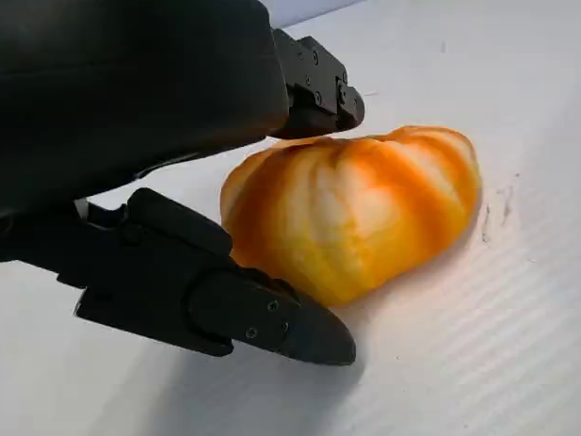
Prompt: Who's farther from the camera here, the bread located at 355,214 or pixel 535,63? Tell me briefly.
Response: That would be pixel 535,63.

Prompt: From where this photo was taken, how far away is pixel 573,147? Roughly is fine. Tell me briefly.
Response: 16 centimeters.

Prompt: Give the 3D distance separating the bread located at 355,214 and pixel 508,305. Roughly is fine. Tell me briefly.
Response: Close to 6 centimeters.

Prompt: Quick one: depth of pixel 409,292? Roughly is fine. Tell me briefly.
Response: It's roughly 14 centimeters from the lens.

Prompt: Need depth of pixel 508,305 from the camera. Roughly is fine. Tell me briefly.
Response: 12 centimeters or so.

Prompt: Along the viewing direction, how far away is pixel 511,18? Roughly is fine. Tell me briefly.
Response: Pixel 511,18 sits about 25 centimeters away.

